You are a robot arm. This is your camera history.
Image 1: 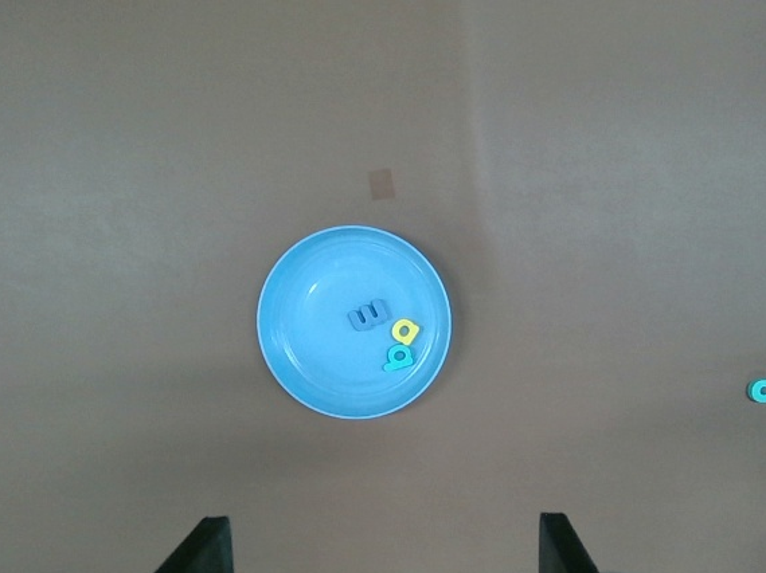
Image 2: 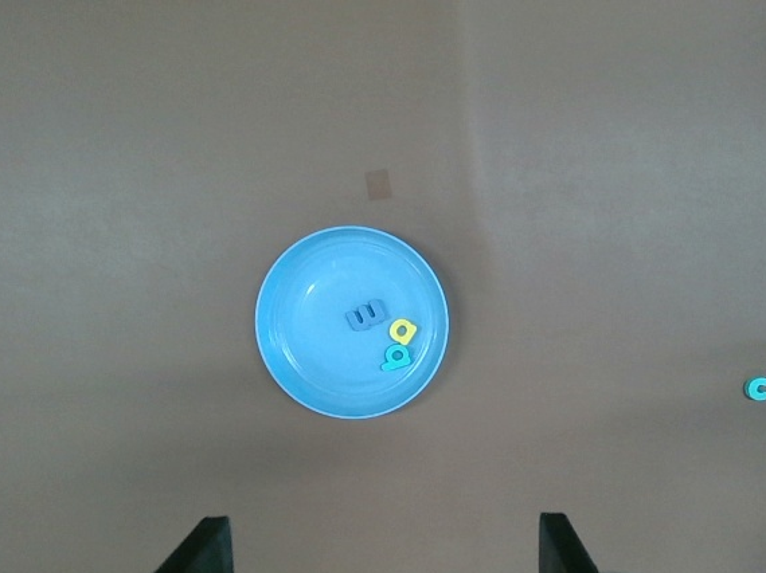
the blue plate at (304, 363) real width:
19.9 centimetres
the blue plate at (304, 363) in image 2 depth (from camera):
55.6 centimetres
